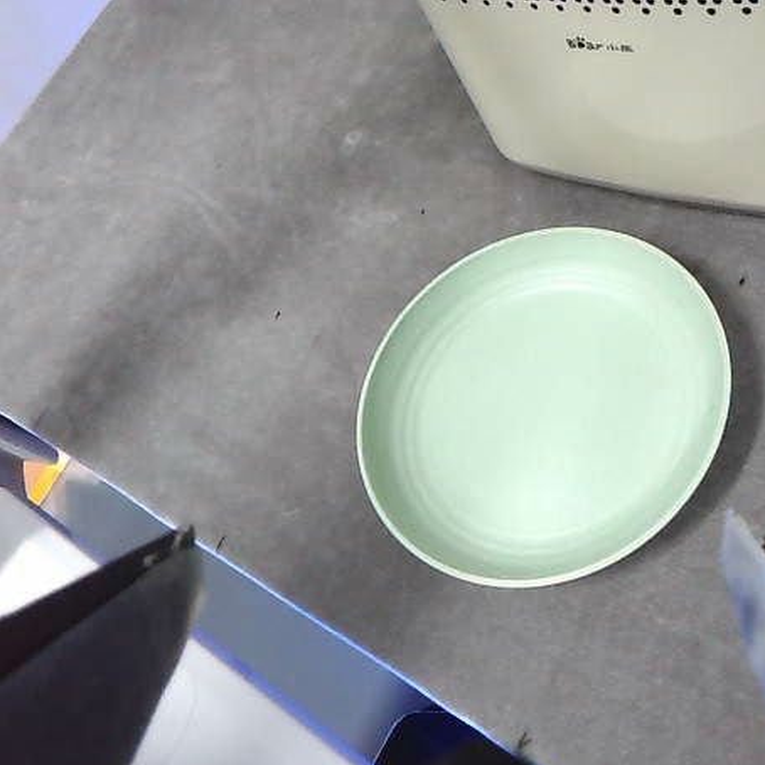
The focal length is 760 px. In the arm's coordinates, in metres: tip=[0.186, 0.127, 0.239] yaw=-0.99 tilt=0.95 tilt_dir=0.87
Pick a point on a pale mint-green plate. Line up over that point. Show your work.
Pale mint-green plate: pixel (425, 422)
Going straight down, the gripper lands at: (665, 721)
Gap right in the picture ≈ -0.112 m
Gap up in the picture ≈ 0.158 m
Picture right, in the arm's axes = (cos(yaw), sin(yaw)) = (cos(-0.99), sin(-0.99)) = (0.549, -0.836)
Picture up, in the arm's axes = (-sin(yaw), cos(yaw)) = (0.836, 0.549)
Move = gap right × picture right + gap up × picture up = -0.112 × (0.549, -0.836) + 0.158 × (0.836, 0.549) = (0.071, 0.180) m
Goal = tip + move = (0.186, 0.127) + (0.071, 0.180) = (0.257, 0.307) m
Distance to move = √(0.071² + 0.180²) = 0.193 m
Lined up before moving (within 0.02 m)? 0.193 ≥ 0.02, so no
